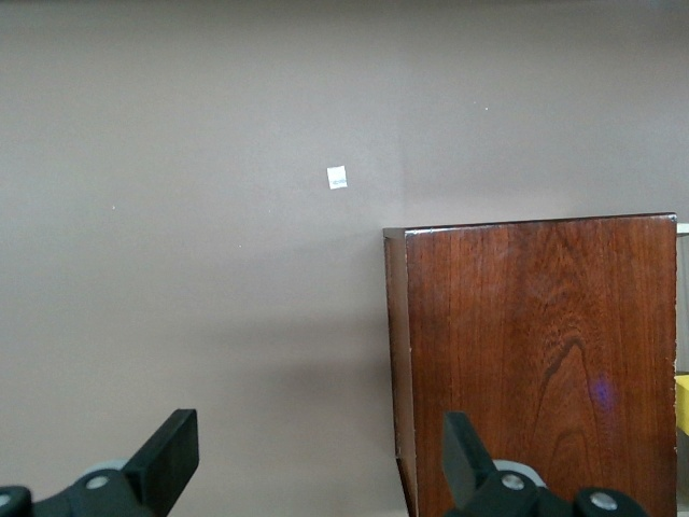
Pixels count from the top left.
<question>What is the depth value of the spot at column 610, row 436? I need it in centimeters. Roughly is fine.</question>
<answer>40 centimeters</answer>
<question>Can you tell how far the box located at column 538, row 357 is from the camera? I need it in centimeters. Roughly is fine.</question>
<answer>39 centimeters</answer>
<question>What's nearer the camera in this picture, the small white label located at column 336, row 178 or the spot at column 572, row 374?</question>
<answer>The spot at column 572, row 374</answer>
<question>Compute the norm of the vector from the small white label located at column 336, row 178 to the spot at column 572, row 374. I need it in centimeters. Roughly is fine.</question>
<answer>37 centimeters</answer>
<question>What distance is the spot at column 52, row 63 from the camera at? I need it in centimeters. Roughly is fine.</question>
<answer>56 centimeters</answer>
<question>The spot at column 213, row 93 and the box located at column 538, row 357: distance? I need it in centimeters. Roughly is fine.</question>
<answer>52 centimeters</answer>
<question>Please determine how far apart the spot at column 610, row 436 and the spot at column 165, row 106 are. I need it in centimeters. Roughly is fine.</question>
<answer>66 centimeters</answer>
